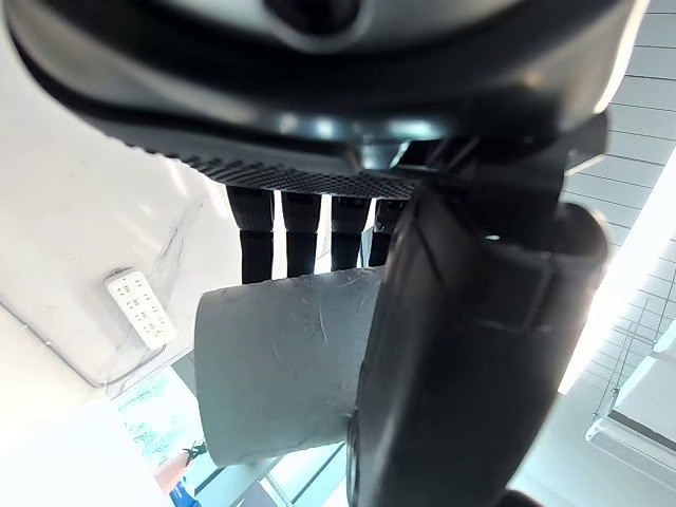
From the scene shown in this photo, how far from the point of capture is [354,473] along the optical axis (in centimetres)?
8.1

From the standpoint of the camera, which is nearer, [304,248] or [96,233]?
[304,248]

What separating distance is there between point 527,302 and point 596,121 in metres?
0.036

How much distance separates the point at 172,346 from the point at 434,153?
0.983 m

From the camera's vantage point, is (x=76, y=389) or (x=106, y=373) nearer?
(x=76, y=389)

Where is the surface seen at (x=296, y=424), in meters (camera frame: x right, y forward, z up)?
(-0.018, 0.105, -0.052)

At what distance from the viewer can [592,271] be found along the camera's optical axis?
0.048 metres

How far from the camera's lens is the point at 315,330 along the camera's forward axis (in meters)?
0.116

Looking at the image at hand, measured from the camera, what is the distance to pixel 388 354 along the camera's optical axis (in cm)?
6.4

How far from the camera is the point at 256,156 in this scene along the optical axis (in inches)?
2.54

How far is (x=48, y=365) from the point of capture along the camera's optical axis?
1.866ft

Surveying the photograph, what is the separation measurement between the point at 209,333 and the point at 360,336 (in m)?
0.053

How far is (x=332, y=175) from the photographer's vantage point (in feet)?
0.246

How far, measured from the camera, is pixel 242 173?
8.0 cm

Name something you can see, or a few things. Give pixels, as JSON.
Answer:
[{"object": "cup", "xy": [279, 370]}]

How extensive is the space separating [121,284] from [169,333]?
0.189 meters

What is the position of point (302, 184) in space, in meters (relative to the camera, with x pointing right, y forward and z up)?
(-0.013, 0.084, 0.021)

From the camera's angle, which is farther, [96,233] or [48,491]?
[96,233]
